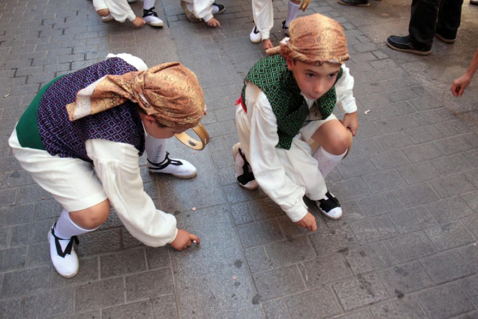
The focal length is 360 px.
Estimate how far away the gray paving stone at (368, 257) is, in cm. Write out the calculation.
Endpoints: (348, 262), (389, 253)
True size ≈ 25.8 cm
Size in pixels = √((389 - 348)² + (262 - 253)²) = 42 px
Depth = focal length · true size / size in pixels = 360 · 25.8 / 42 = 221.1 cm
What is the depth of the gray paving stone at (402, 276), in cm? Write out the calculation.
Endpoints: (385, 285), (425, 271)
True size ≈ 24.4 cm
Size in pixels = √((425 - 385)² + (285 - 271)²) = 42 px
Depth = focal length · true size / size in pixels = 360 · 24.4 / 42 = 209.1 cm
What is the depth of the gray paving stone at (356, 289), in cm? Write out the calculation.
Endpoints: (339, 300), (382, 283)
True size ≈ 26.0 cm
Size in pixels = √((382 - 339)² + (300 - 283)²) = 46 px
Depth = focal length · true size / size in pixels = 360 · 26.0 / 46 = 203.5 cm
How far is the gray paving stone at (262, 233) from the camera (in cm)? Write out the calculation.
Endpoints: (239, 236), (280, 228)
True size ≈ 26.4 cm
Size in pixels = √((280 - 239)² + (236 - 228)²) = 42 px
Depth = focal length · true size / size in pixels = 360 · 26.4 / 42 = 226.3 cm
